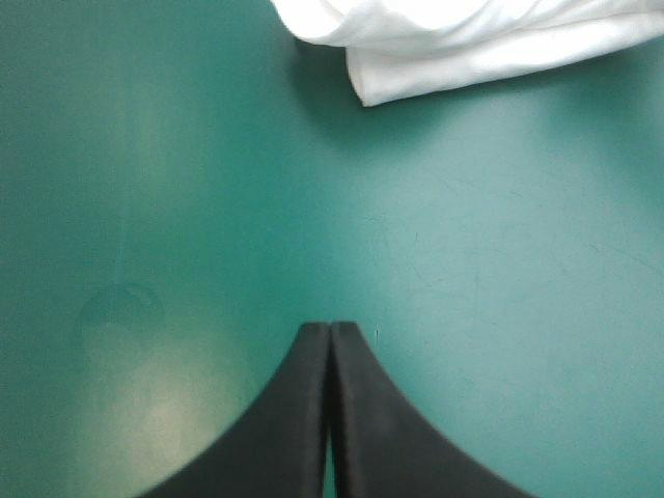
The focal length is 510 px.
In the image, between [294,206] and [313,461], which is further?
[294,206]

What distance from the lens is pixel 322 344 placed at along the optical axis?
10.2 centimetres

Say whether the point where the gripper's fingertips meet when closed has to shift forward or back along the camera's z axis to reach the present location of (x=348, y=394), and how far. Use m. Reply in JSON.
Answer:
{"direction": "back", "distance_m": 0.035}

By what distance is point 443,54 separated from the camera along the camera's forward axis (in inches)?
13.69

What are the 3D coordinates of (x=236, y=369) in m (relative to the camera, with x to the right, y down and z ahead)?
(-0.060, 0.096, 0.338)

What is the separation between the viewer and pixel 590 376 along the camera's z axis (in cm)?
31.1

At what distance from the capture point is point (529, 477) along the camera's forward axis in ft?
0.990

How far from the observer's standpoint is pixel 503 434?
309mm

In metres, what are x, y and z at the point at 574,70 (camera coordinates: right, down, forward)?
(0.172, -0.107, 0.361)

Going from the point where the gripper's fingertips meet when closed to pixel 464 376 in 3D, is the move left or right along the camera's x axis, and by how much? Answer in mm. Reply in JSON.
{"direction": "right", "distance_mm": 83}

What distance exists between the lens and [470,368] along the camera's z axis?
1.051 feet

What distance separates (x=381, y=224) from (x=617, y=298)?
15.3 centimetres

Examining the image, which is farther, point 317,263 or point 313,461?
point 317,263

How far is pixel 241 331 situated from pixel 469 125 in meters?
0.212

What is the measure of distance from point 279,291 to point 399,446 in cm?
28.1

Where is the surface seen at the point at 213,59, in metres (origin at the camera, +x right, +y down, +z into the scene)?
(-0.089, -0.127, 0.399)

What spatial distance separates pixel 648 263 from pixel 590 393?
9.0 centimetres

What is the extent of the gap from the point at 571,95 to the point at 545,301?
14.4 centimetres

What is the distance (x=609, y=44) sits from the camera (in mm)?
346

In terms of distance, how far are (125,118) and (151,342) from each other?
0.172 m

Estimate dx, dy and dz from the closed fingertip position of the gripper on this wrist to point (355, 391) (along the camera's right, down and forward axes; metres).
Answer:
(0.003, -0.004, -0.034)

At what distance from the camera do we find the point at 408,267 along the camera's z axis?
341 millimetres

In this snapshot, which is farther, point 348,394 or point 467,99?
point 467,99

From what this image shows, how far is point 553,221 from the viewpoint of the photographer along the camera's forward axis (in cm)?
33.7

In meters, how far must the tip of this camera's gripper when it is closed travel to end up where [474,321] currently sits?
0.229
